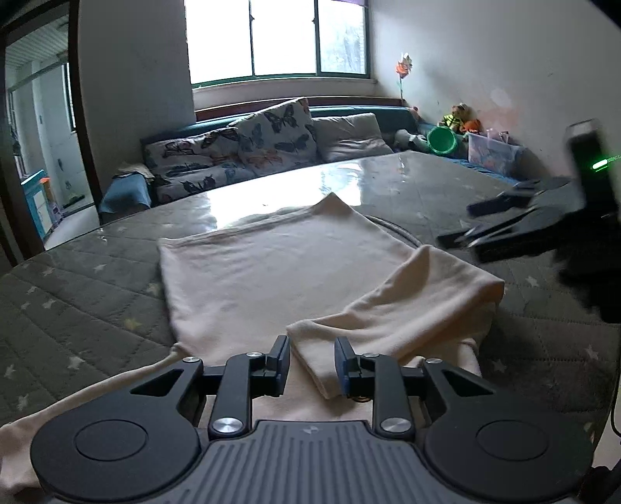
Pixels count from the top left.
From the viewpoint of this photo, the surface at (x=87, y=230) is 81.4 inches away.
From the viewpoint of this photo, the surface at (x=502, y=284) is 8.7 inches away.
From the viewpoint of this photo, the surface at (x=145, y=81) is 52.3 inches away.
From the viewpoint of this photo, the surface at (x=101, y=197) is 61.0 inches away.
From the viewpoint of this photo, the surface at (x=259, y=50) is 82.4 inches away.
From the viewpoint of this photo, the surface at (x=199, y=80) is 79.5 inches away.
